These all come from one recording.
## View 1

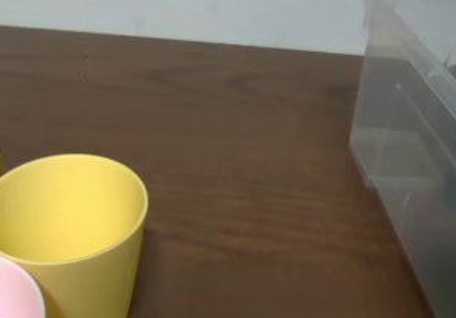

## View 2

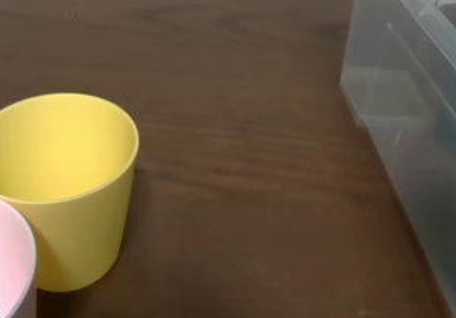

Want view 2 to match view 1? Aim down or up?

up

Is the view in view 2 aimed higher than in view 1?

no

